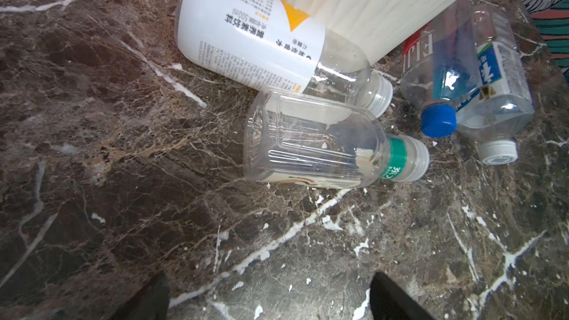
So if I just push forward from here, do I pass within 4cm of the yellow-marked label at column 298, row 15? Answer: no
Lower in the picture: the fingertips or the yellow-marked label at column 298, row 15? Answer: the fingertips
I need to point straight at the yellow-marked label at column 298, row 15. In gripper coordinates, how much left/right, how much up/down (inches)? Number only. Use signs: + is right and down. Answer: 1.0, -3.9
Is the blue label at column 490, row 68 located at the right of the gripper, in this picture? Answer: yes
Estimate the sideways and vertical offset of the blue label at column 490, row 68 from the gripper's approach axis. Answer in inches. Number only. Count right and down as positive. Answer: 10.5, -2.1
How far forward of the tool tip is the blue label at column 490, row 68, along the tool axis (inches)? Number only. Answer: 8.5
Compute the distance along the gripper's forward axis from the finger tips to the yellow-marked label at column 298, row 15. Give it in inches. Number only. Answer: 5.1
